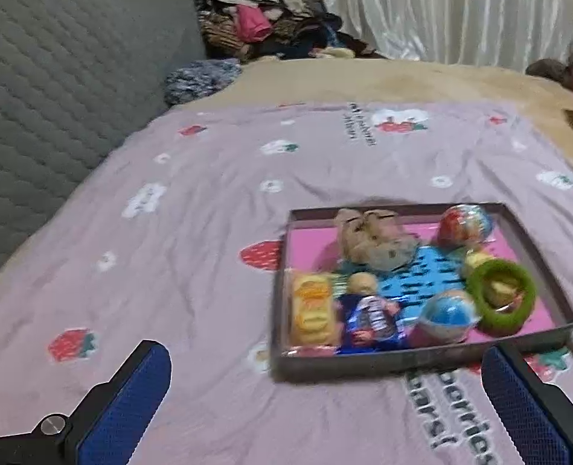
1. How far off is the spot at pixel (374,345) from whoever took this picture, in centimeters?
33 centimeters
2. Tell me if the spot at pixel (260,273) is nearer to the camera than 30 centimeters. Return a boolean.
false
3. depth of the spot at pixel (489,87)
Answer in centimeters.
111 centimeters
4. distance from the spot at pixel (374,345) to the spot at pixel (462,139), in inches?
22 inches
